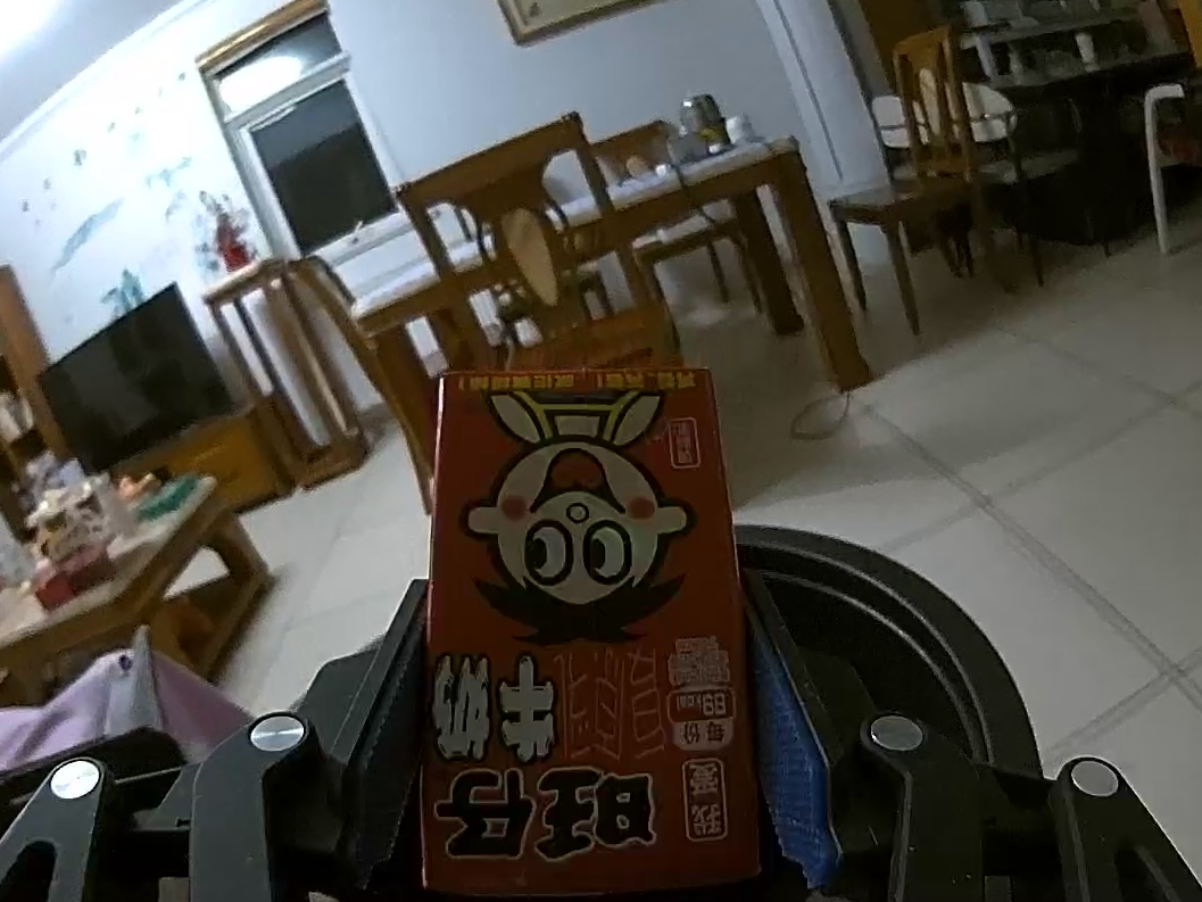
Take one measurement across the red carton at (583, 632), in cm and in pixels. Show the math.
Physical size ~ 4.5 cm
Opposite edges: (428, 635), (744, 629)
Size in pixels = sqrt((744 - 428)**2 + (635 - 629)**2) = 316 px
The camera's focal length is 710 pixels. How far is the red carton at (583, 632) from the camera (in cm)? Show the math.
Distance from the camera = focal length * physical size / size in pixels = 710 * 4.5 / 316 = 10.1 cm
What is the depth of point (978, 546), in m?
1.21
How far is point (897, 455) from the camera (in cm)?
162.0
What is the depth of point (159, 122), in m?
3.13
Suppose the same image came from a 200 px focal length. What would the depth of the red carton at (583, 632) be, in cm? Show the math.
Distance from the camera = focal length * physical size / size in pixels = 200 * 4.5 / 316 = 2.8 cm
